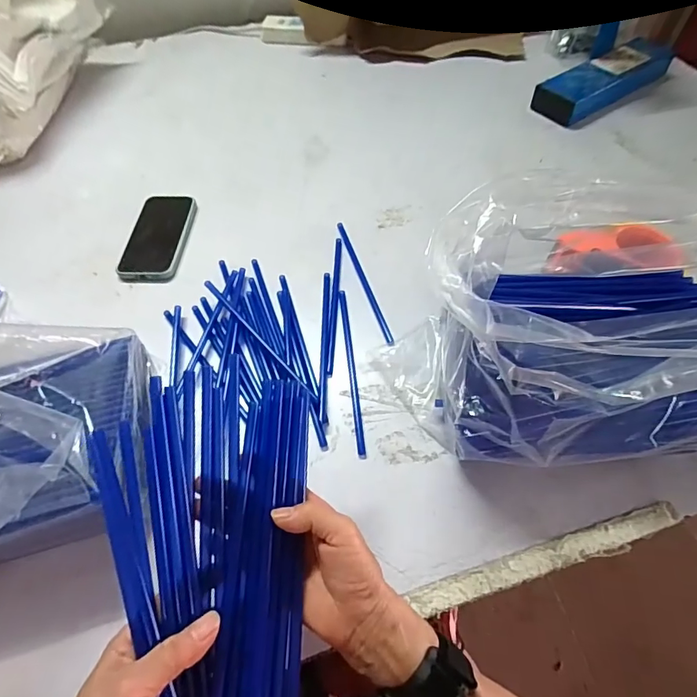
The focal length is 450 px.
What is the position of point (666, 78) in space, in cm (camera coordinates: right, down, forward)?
(61.4, -52.2, 87.0)

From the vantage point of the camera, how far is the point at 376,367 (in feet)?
1.709

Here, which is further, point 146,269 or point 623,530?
point 146,269

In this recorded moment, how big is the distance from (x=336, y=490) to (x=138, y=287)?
380 mm

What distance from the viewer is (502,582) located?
398mm

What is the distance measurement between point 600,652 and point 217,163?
1259mm

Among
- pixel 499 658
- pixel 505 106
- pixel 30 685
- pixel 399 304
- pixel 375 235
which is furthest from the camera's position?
pixel 499 658

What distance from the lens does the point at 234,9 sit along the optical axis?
111.3 centimetres

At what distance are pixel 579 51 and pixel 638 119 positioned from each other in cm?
20.2

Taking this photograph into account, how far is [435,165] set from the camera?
73.3cm

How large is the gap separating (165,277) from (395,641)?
50.5cm

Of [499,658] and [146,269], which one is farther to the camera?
[499,658]

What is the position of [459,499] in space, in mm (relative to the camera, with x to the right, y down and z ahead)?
(109, 148, 440)

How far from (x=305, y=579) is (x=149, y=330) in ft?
1.194

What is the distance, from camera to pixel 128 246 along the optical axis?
63.1cm

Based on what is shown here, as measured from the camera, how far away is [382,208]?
2.221 feet

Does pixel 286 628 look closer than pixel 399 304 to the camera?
Yes

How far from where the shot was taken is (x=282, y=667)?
0.298 m

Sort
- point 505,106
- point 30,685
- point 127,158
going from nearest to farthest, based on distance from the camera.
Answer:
point 30,685, point 127,158, point 505,106

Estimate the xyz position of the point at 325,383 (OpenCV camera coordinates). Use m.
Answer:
(-0.026, 0.040, 0.507)

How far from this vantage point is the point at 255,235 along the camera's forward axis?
651mm

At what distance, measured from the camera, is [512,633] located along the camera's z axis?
3.267 ft

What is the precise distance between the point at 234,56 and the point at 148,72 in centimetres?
17.6
